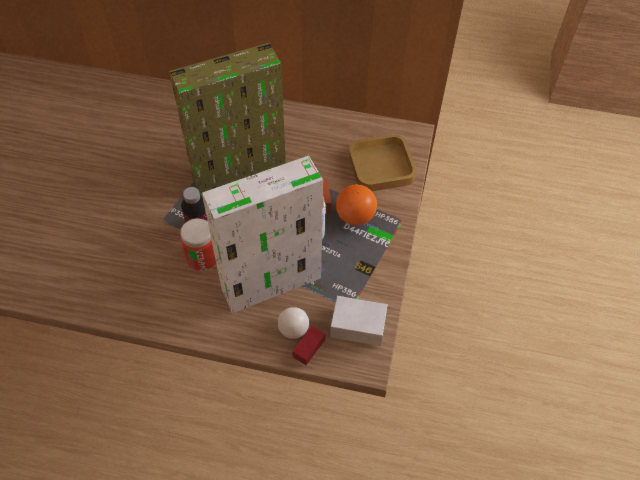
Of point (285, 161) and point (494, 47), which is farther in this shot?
point (494, 47)

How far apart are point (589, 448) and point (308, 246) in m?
1.251

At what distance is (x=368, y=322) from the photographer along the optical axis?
1279mm

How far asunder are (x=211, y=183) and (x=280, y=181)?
1.257 ft

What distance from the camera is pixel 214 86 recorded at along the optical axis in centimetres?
126.6

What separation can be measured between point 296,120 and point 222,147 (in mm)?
267

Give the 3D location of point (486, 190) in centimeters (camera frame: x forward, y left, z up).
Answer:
(255.8, -59.6, 17.7)

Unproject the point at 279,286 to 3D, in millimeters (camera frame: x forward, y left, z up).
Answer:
(1332, 75, -87)

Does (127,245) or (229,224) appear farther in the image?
(127,245)

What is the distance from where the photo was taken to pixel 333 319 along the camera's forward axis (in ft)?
4.206

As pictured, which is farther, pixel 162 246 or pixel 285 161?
pixel 285 161

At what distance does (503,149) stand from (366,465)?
4.260 feet

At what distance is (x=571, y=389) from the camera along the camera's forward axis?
2.140 metres

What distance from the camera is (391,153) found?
61.19 inches

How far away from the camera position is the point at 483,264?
238.4 cm

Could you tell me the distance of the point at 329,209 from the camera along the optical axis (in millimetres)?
1456

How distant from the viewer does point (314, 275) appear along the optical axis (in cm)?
135.8

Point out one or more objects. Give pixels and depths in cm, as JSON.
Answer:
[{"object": "box", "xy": [267, 232], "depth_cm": 117.4}]
